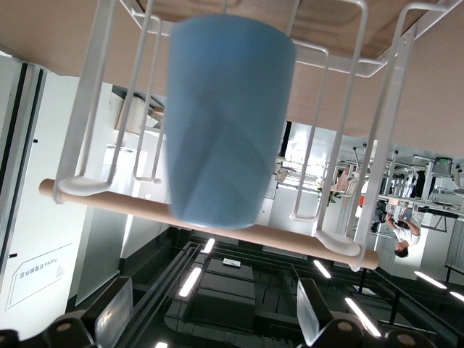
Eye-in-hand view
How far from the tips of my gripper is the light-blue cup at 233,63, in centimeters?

12.0 cm

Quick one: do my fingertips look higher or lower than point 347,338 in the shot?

higher

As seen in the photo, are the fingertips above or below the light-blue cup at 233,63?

below

